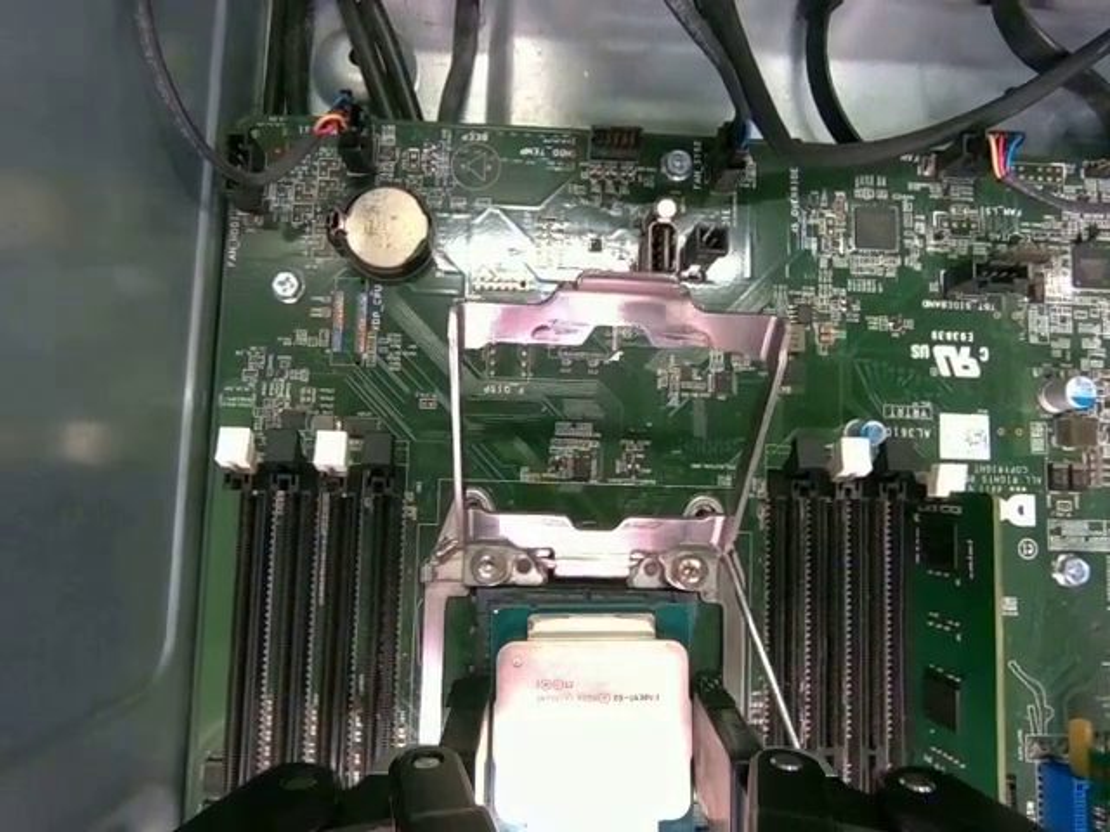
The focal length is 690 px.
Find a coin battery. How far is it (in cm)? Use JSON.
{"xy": [385, 231], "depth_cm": 16.3}
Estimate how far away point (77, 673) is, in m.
0.12
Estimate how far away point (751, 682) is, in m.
0.16
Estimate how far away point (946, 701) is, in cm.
14.6
